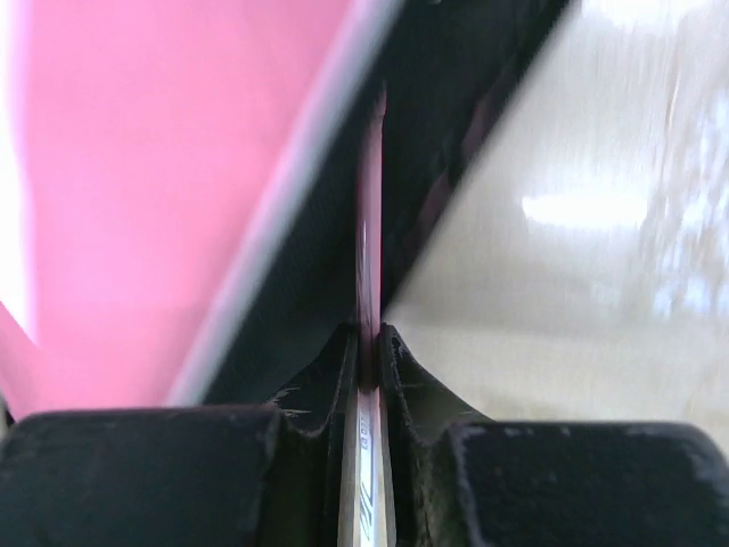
how much further back is the surface at (504, 377) compared to the surface at (243, 56)
[a] 50 mm
[b] 104 mm
[c] 72 mm
[d] 35 mm
[a] 50 mm
Report the depth value at the surface at (240, 323).
[a] 88 mm
[b] 154 mm
[b] 154 mm
Judge whether the cover seen at (148, 171) lies more than 200 mm away from the camera.
[a] Yes
[b] No
[b] No
